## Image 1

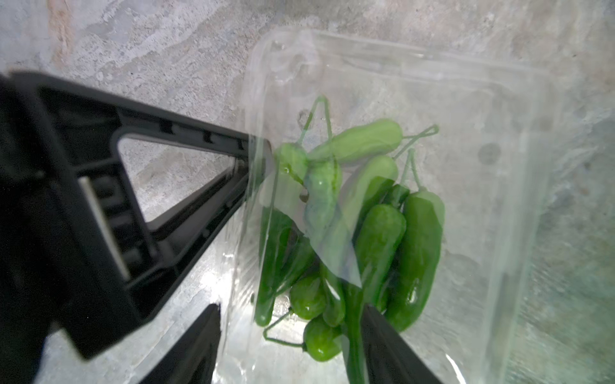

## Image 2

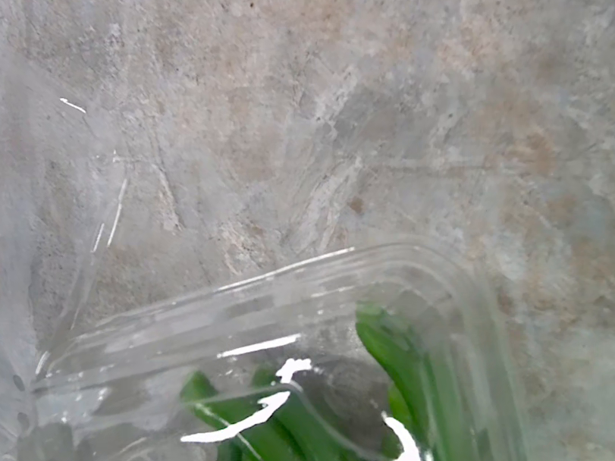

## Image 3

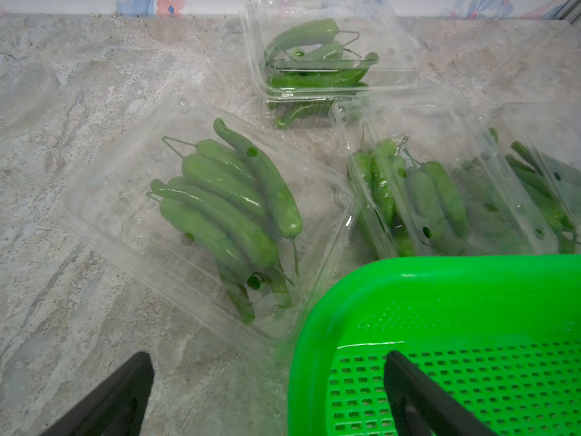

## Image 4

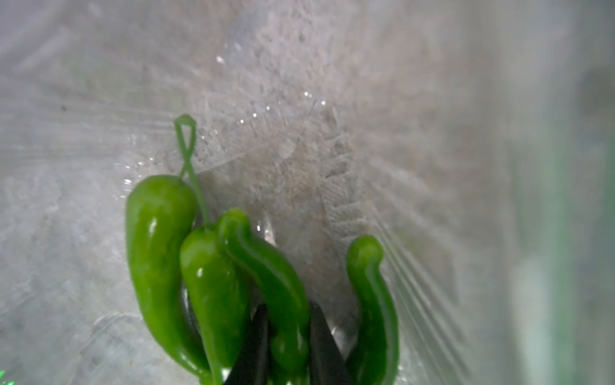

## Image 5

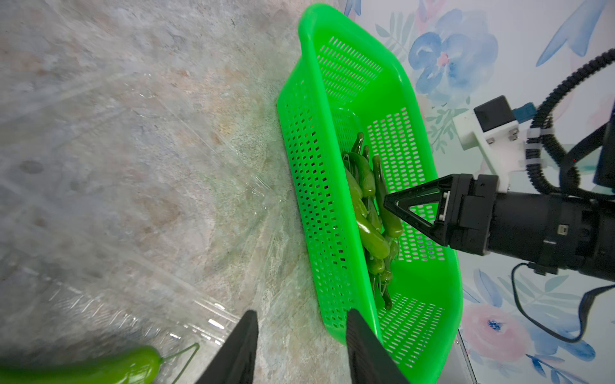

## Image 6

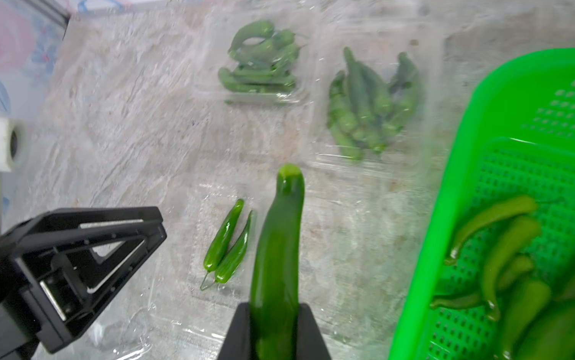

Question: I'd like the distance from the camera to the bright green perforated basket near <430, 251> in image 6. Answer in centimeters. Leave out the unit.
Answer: 20.8

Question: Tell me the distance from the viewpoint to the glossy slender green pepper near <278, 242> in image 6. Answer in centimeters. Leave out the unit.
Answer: 8.8

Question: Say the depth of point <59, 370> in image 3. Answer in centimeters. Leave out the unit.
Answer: 15.2

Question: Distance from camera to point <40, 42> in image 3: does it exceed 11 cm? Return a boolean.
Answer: True

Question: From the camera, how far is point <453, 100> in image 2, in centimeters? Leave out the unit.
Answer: 15.1

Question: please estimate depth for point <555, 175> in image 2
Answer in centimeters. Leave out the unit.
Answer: 13.7

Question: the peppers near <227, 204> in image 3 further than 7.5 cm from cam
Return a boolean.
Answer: True

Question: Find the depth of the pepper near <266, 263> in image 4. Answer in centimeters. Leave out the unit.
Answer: 7.9

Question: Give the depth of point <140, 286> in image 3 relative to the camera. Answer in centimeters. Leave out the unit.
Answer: 18.4

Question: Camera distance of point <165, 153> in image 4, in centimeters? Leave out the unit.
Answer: 9.1

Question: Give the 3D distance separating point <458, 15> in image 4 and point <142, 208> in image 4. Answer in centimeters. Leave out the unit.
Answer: 11.9

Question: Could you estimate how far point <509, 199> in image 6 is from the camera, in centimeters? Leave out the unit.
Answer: 25.8

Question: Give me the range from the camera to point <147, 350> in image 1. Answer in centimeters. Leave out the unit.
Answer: 15.8

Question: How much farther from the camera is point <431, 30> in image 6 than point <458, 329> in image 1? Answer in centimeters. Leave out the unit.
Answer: 18.6

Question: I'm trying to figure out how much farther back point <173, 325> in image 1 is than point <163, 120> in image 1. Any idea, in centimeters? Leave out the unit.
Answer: 9.2

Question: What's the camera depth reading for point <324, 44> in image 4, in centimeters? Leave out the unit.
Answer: 7.1

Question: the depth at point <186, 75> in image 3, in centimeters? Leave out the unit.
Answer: 28.0

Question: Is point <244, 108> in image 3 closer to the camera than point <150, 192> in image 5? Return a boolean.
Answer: False

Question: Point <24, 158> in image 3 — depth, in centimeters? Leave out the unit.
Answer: 20.4

